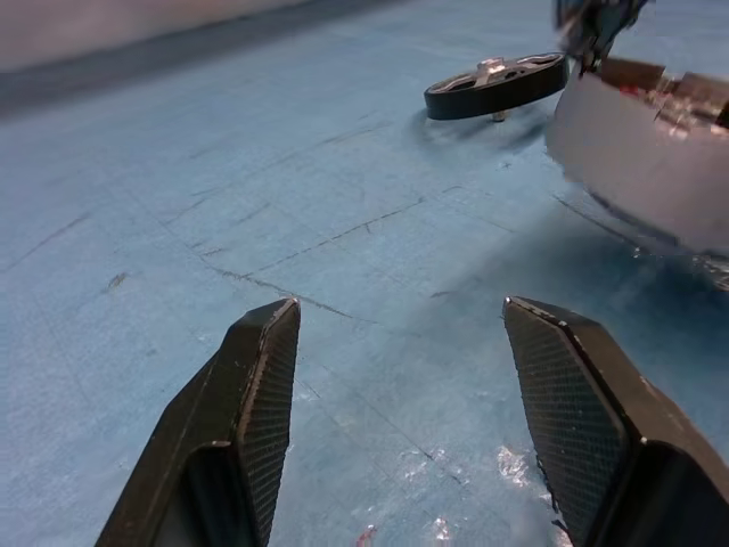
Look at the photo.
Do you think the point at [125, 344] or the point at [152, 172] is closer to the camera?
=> point at [125, 344]
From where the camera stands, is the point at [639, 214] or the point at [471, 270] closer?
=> point at [639, 214]
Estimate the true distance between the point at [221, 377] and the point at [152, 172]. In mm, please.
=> 240
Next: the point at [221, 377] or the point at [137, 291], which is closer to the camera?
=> point at [221, 377]
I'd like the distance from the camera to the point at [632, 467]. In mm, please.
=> 61
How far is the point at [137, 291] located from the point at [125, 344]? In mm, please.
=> 31
